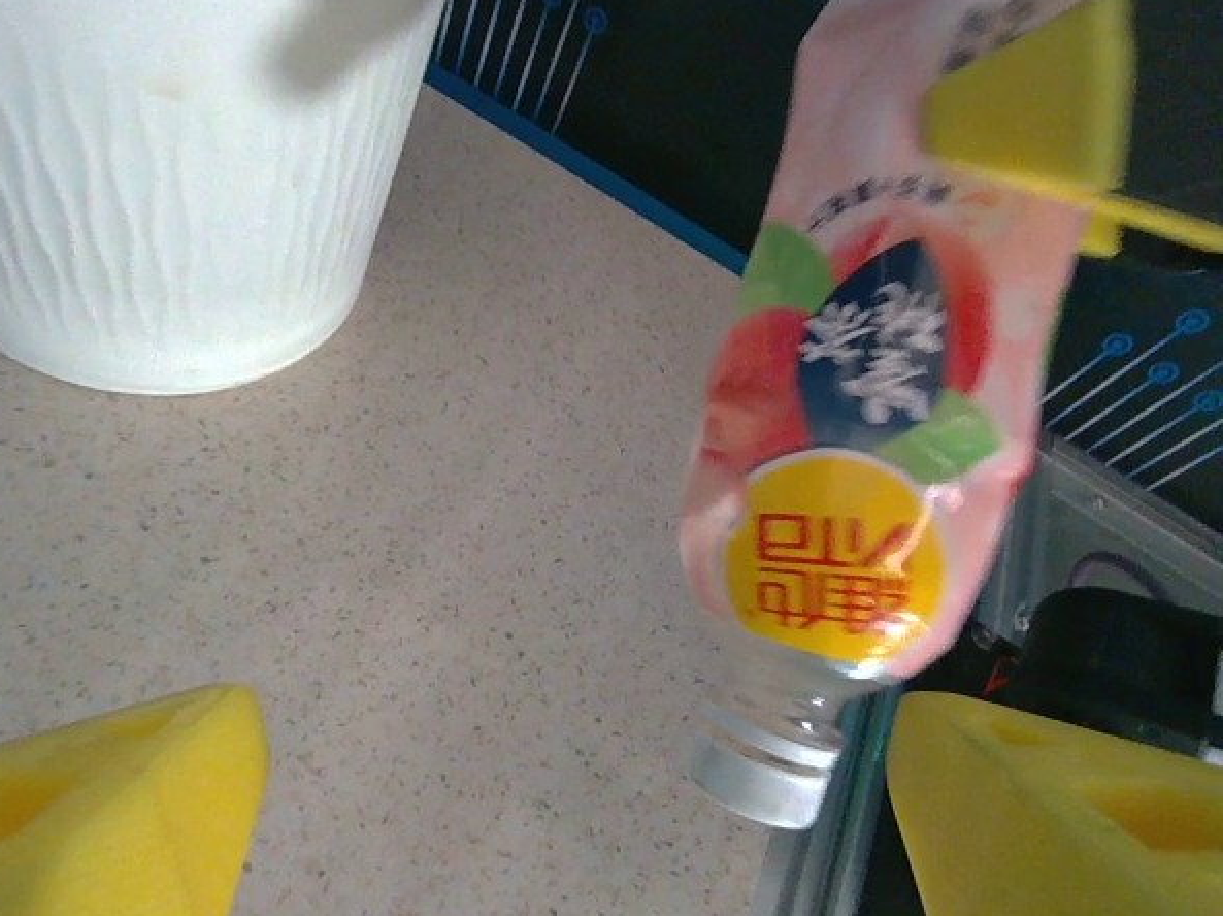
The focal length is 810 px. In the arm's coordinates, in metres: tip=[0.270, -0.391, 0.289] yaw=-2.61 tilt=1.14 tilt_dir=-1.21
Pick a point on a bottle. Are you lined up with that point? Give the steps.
Bottle: pixel (863, 399)
Spot straight below the gripper: below the image
Error right in the image: about 0.062 m
Error up in the image: about 0.072 m
Image right, in the arm's axes = (cos(yaw), sin(yaw)) = (cos(-2.61), sin(-2.61)) = (-0.862, -0.507)
Image up, in the arm's axes = (-sin(yaw), cos(yaw)) = (0.507, -0.862)
Move = error right * image right + error up * image up = 0.062 * (-0.862, -0.507) + 0.072 * (0.507, -0.862) = (-0.017, -0.093) m
New position = tip + move = (0.270, -0.391) + (-0.017, -0.093) = (0.253, -0.484) m
Distance to move = sqrt((-0.017)^2 + (-0.093)^2) = 0.095 m
Lined up (within 0.02 m)? 0.095 >= 0.02, so no
